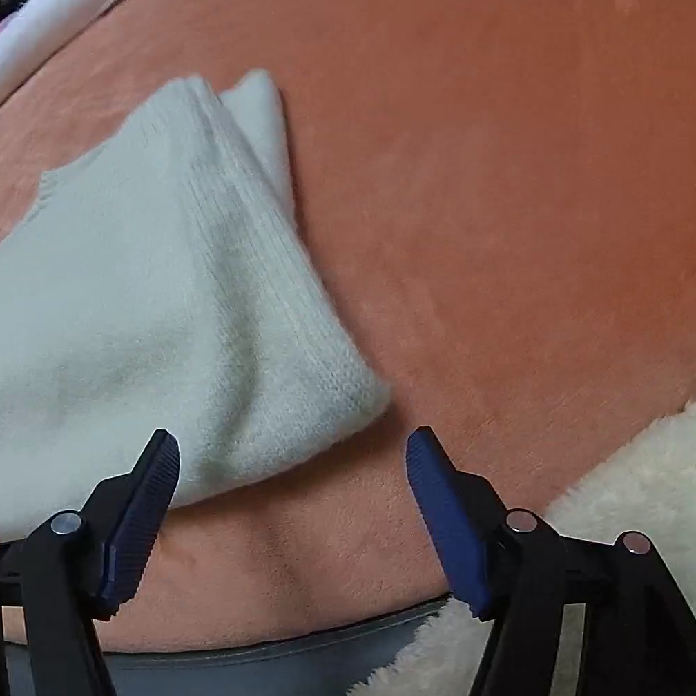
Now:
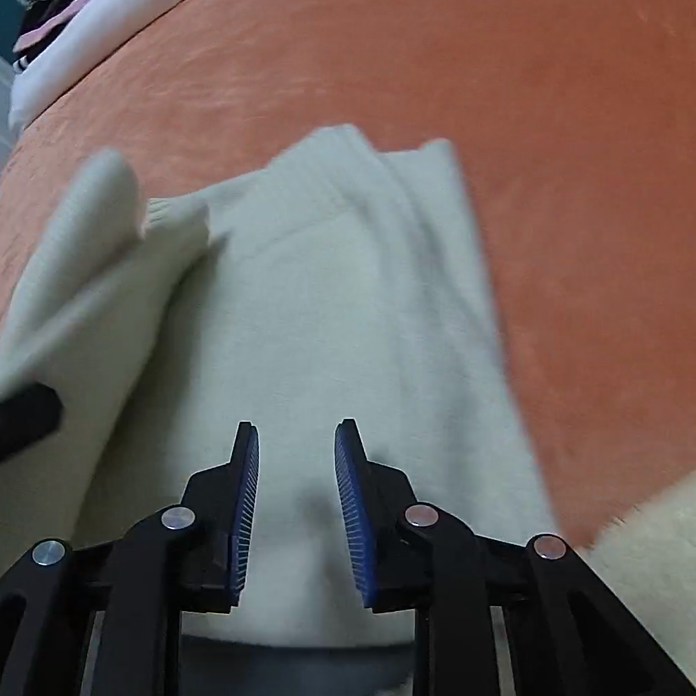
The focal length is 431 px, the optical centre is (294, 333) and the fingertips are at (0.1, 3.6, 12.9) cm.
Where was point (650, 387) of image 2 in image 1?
[584, 327]
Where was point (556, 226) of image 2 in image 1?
[451, 170]
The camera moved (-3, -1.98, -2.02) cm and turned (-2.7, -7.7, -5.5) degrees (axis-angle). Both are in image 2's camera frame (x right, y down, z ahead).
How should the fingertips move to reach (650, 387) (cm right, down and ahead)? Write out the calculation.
In image 1: (584, 327)
Lens distortion: too large to triangulate
Estimated depth ≈ 13.3 cm
Right of the camera ≈ 14.9 cm
Down from the camera ≈ 2.3 cm
Offset = (right, down, depth) - fingertips = (14.9, 2.3, 13.3) - (0.1, 3.6, 12.9) = (14.8, -1.3, 0.4) cm
Between the fingers? no
